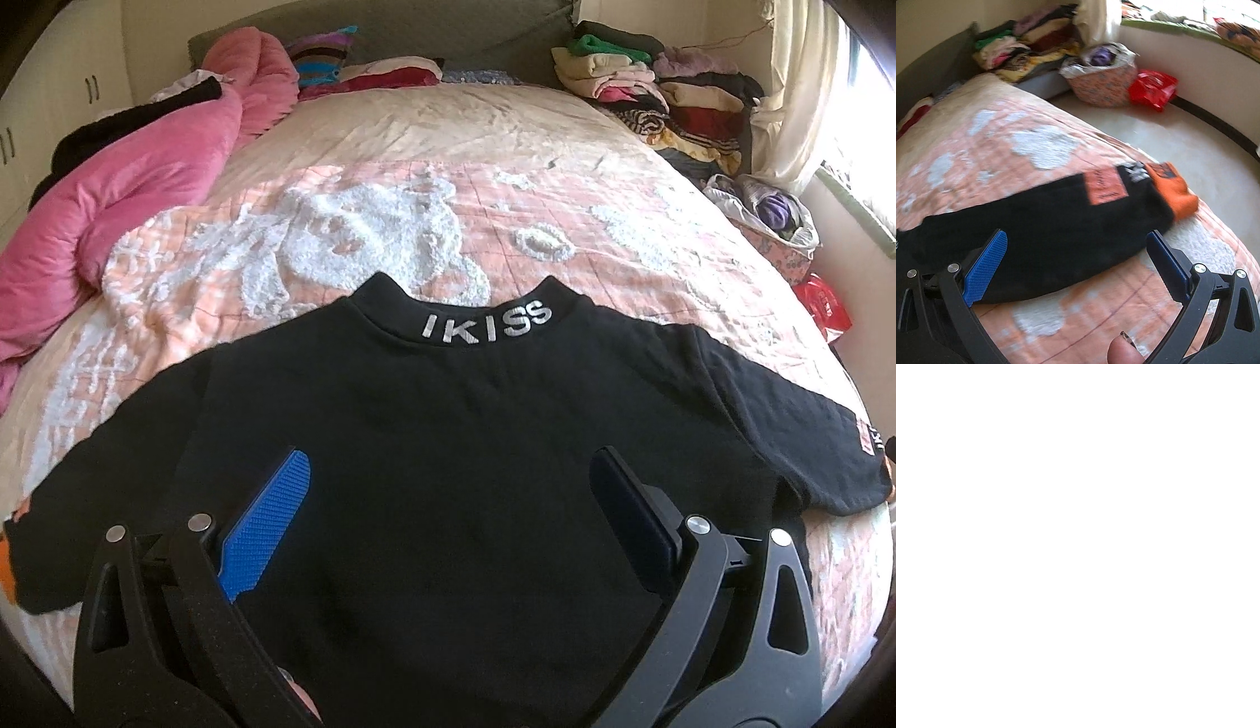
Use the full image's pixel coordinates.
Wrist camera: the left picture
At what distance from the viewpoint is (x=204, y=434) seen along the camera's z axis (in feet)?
0.53

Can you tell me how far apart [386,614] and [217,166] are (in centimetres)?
66.7

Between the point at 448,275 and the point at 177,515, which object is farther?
the point at 448,275

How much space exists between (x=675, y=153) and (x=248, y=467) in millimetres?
1654

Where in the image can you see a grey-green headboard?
[492, 44]

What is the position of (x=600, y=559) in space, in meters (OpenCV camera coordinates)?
(0.075, 0.099, 0.135)

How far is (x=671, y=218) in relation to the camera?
0.39 metres

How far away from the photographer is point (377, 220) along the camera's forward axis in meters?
0.34

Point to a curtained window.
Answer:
(795,112)

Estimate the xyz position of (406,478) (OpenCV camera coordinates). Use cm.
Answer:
(-2.0, 6.0, 16.2)

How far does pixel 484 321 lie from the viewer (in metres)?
0.23

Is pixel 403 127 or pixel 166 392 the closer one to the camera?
pixel 166 392

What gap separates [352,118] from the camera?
721 millimetres

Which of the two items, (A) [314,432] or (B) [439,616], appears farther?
(A) [314,432]

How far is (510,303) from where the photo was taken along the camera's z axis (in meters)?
0.23

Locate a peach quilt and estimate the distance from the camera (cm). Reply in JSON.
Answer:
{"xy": [560, 224], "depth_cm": 34.3}

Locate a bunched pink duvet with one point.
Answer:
(141, 184)

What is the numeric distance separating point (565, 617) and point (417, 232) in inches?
12.74

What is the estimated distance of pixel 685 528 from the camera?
2.43 inches

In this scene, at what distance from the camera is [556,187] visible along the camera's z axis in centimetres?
42.0

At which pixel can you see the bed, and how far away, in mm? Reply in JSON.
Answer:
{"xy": [504, 146], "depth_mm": 545}

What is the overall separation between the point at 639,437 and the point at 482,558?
0.11 m
